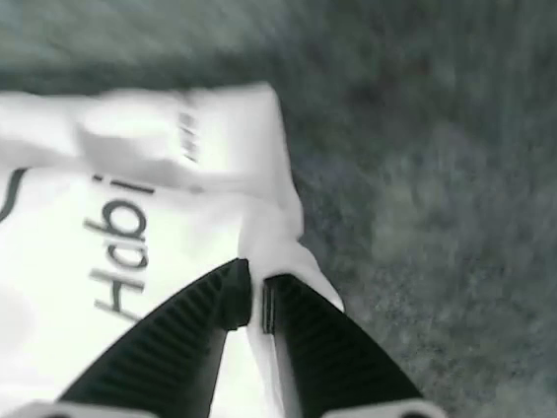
Looking at this photo, what's the depth of the point at (446,30) in cm? No need to be exact.
=> Relative to the camera, the point at (446,30) sits at a depth of 13 cm.
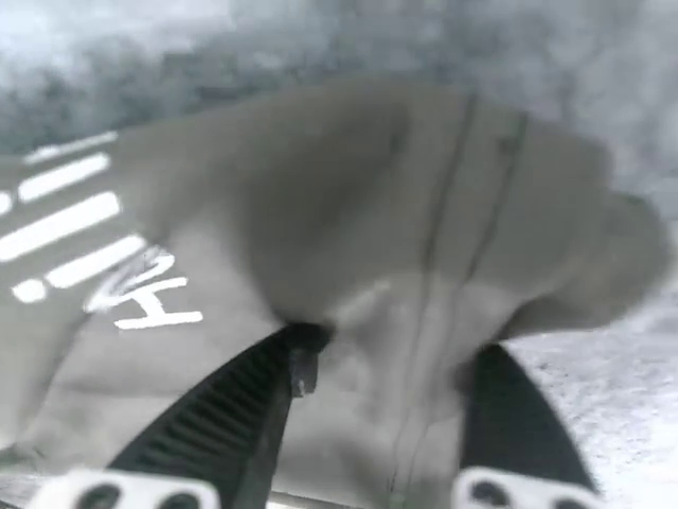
Looking at this photo, what's the depth of the point at (185,464) in cm? No need to be exact.
=> Relative to the camera, the point at (185,464) sits at a depth of 8 cm.
